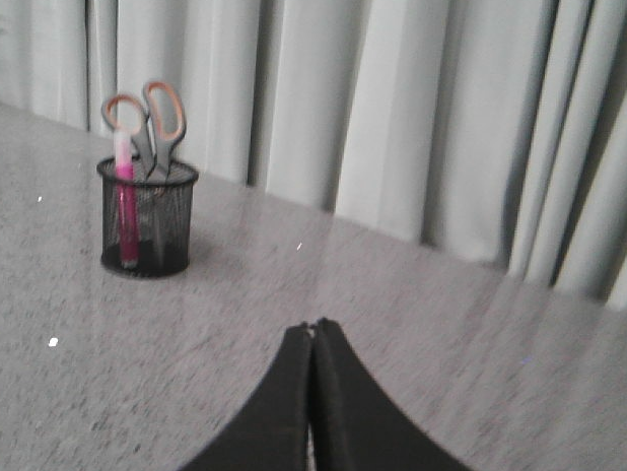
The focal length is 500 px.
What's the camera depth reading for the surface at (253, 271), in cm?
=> 51.5
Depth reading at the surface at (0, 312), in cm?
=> 38.6
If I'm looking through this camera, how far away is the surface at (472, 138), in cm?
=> 64.4
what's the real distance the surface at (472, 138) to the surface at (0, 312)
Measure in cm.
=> 54.7
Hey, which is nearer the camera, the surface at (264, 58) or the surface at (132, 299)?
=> surface at (132, 299)
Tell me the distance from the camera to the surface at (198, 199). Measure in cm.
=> 67.4
